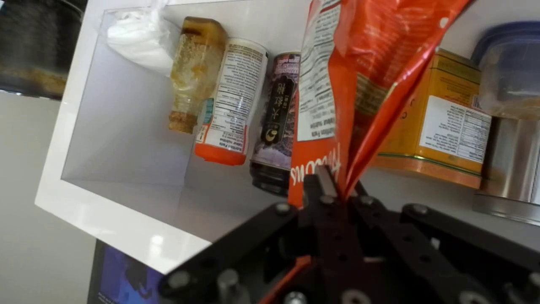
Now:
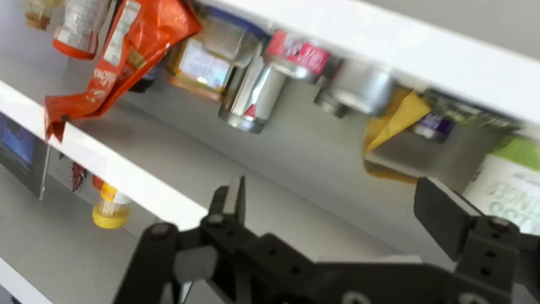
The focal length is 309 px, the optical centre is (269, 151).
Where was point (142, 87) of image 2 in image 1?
hidden
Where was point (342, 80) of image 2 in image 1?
out of view
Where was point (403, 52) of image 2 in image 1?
out of view
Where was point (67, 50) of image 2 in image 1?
[216, 156]
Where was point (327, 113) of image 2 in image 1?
out of view
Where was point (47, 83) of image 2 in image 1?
[186, 210]
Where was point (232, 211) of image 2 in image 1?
on the gripper
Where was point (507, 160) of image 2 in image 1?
out of view
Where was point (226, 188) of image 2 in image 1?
on the gripper
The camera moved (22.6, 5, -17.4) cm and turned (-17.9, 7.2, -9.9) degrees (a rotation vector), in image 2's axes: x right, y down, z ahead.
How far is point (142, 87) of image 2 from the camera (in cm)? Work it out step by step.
Match in image 1: hidden, so can't triangulate
Depth by eye ~ 57.5 cm
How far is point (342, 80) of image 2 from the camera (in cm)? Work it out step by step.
Match in image 1: out of view, so can't triangulate
Depth by eye ~ 31.7 cm
